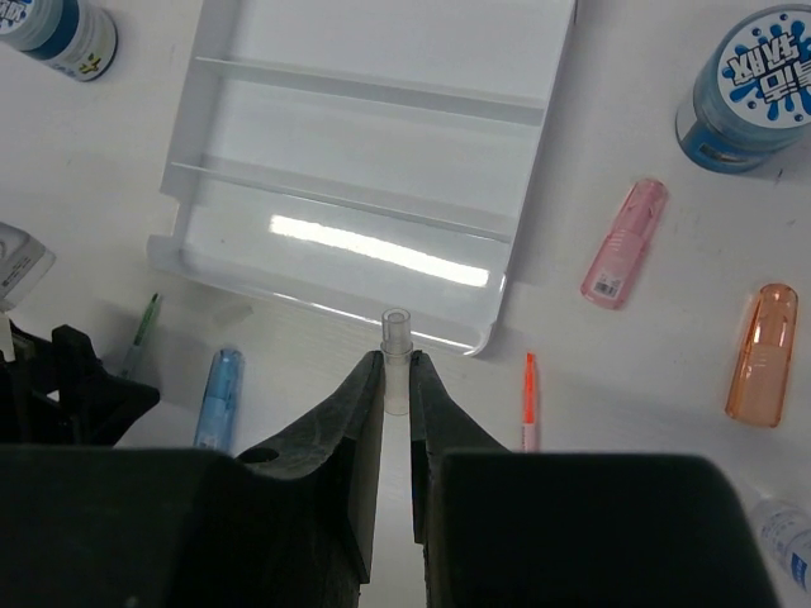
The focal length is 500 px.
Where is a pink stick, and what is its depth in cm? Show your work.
Location: (624, 241)
Edge pixels: (597, 304), (659, 181)
Apparent size = sqrt((659 - 597)^2 + (304 - 181)^2) = 138 px
Physical size: about 8.6 cm
Distance = focal length * physical size / apparent size = 500 * 8.6 / 138 = 31.2 cm
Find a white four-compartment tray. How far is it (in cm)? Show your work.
Location: (368, 165)
Edge pixels: (183, 93), (529, 180)
Apparent size = sqrt((529 - 183)^2 + (180 - 93)^2) = 357 px
Physical size: about 26.4 cm
Distance = focal length * physical size / apparent size = 500 * 26.4 / 357 = 37.0 cm
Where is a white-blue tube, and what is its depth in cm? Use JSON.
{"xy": [786, 533], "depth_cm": 26.3}
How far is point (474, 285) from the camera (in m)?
0.340
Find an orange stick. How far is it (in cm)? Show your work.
Location: (762, 352)
Edge pixels: (751, 425), (778, 284)
Apparent size = sqrt((778 - 751)^2 + (425 - 284)^2) = 144 px
Physical size: about 8.4 cm
Distance = focal length * physical size / apparent size = 500 * 8.4 / 144 = 29.2 cm
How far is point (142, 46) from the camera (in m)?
0.419
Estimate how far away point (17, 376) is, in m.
0.288
